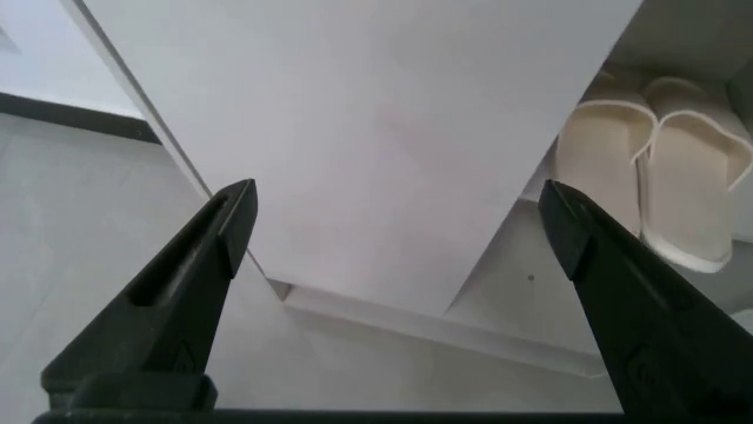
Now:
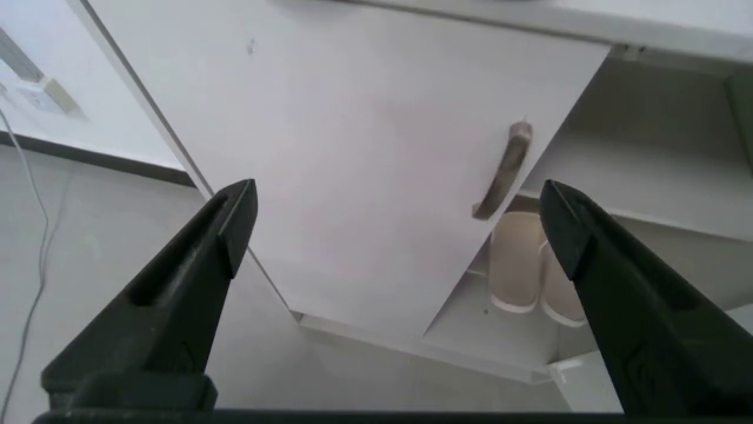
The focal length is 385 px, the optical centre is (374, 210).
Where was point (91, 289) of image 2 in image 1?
[26, 265]
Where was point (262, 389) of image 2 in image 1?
[236, 386]
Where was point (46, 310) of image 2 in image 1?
out of view
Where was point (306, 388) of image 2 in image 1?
[292, 384]
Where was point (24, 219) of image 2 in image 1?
out of view
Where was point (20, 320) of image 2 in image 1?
out of view
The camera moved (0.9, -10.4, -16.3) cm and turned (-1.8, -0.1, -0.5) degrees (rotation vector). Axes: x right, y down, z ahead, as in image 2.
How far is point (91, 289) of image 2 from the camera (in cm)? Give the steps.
Match in image 1: (26, 265)
Lens distortion: small
Corrected for the turn = (26, 265) rotated by (1.8, 0.1, 0.5) degrees = (28, 250)
Parallax in x = 28 - 91 = -63 px
Pixels from centre = 28 - 374 = -346 px
Depth = (focal length * move right - pixels from centre * move ahead) / parallax = (385 * 0.9 - (-346) * (-16.3)) / (-63) = (346.5 - 5639.8) / (-63) = -5293.3 / (-63) = 84.0 cm
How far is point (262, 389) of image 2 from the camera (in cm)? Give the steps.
Match in image 1: (236, 386)
Lens distortion: small
Corrected for the turn = (236, 386) rotated by (1.8, 0.1, 0.5) degrees = (237, 370)
Parallax in x = 237 - 262 = -25 px
Pixels from centre = 237 - 374 = -137 px
Depth = (focal length * move right - pixels from centre * move ahead) / parallax = (385 * 0.9 - (-137) * (-16.3)) / (-25) = (346.5 - 2233.1) / (-25) = -1886.6 / (-25) = 75.5 cm
